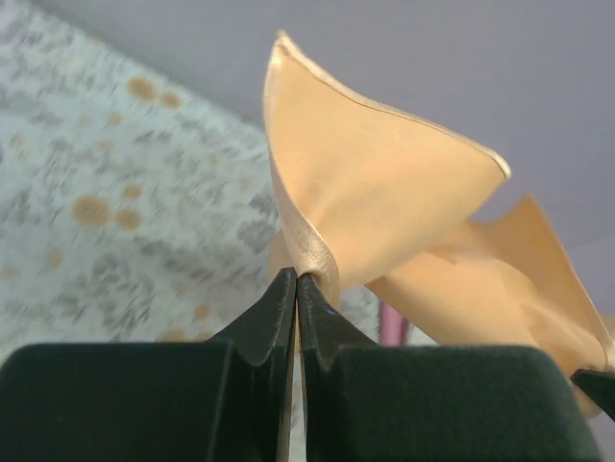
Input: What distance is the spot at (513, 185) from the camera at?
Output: about 70 centimetres
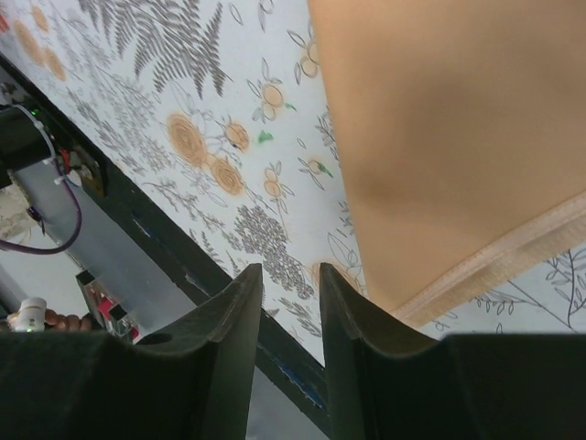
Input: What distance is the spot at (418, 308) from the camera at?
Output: about 19 centimetres
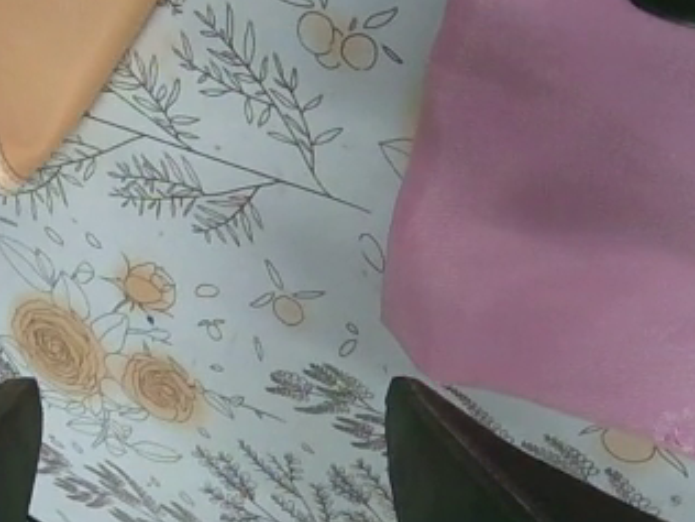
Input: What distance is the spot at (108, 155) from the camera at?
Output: about 23 centimetres
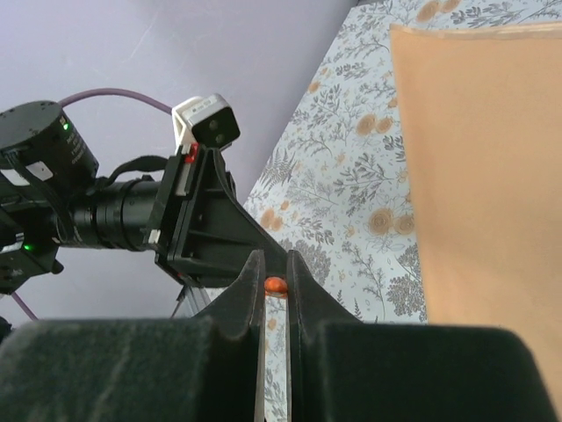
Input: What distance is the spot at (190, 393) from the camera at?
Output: about 3 centimetres
